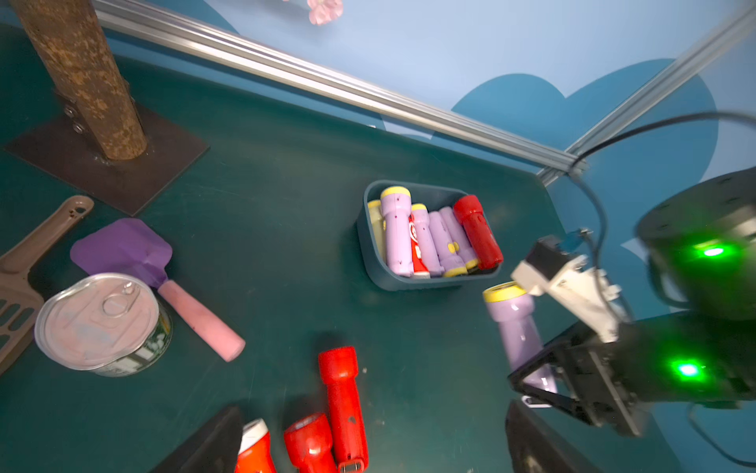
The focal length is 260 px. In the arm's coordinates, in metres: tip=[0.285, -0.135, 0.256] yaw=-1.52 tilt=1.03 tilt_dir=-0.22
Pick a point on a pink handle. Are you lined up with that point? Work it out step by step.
Pink handle: pixel (202, 320)
Going straight down, the gripper lands at: (284, 405)
Gap right in the image ~ -0.097 m
Gap up in the image ~ 0.073 m
Image right, in the arm's axes = (cos(yaw), sin(yaw)) = (cos(-1.52), sin(-1.52)) = (0.051, -0.999)
Image up, in the arm's axes = (-sin(yaw), cos(yaw)) = (0.999, 0.051)
Move = gap right * image right + gap up * image up = -0.097 * (0.051, -0.999) + 0.073 * (0.999, 0.051) = (0.068, 0.101) m
New position = tip + move = (0.285, -0.135) + (0.068, 0.101) = (0.353, -0.034) m
Length of the move = sqrt(0.068**2 + 0.101**2) = 0.122 m
Lined up (within 0.02 m)? 0.122 >= 0.02, so no
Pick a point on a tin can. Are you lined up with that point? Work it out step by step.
Tin can: pixel (98, 324)
Going straight down, the gripper lands at: (284, 405)
Gap right in the image ~ -0.165 m
Gap up in the image ~ 0.055 m
Image right, in the arm's axes = (cos(yaw), sin(yaw)) = (cos(-1.52), sin(-1.52)) = (0.051, -0.999)
Image up, in the arm's axes = (-sin(yaw), cos(yaw)) = (0.999, 0.051)
Move = gap right * image right + gap up * image up = -0.165 * (0.051, -0.999) + 0.055 * (0.999, 0.051) = (0.047, 0.168) m
New position = tip + move = (0.285, -0.135) + (0.047, 0.168) = (0.332, 0.033) m
Length of the move = sqrt(0.047**2 + 0.168**2) = 0.174 m
Lined up (within 0.02 m)? 0.174 >= 0.02, so no
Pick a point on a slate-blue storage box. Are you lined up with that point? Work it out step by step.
Slate-blue storage box: pixel (367, 254)
Going straight down, the gripper lands at: (284, 405)
Gap right in the image ~ 0.086 m
Gap up in the image ~ 0.181 m
Image right, in the arm's axes = (cos(yaw), sin(yaw)) = (cos(-1.52), sin(-1.52)) = (0.051, -0.999)
Image up, in the arm's axes = (-sin(yaw), cos(yaw)) = (0.999, 0.051)
Move = gap right * image right + gap up * image up = 0.086 * (0.051, -0.999) + 0.181 * (0.999, 0.051) = (0.185, -0.077) m
New position = tip + move = (0.285, -0.135) + (0.185, -0.077) = (0.470, -0.212) m
Length of the move = sqrt(0.185**2 + (-0.077)**2) = 0.200 m
Lined up (within 0.02 m)? 0.200 >= 0.02, so no
